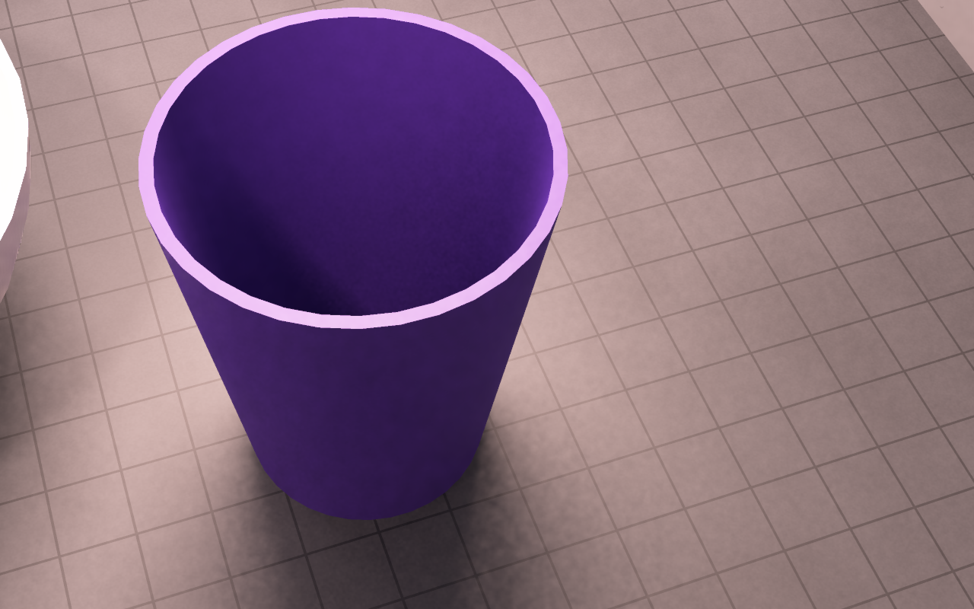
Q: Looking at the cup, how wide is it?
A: 8.5 centimeters
